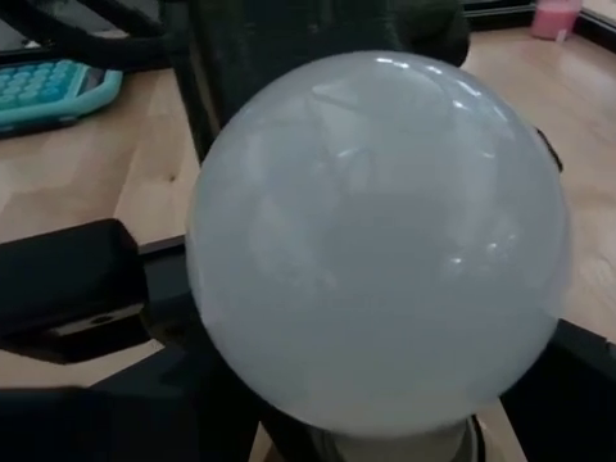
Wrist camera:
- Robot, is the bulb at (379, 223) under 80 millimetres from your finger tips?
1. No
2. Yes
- 2
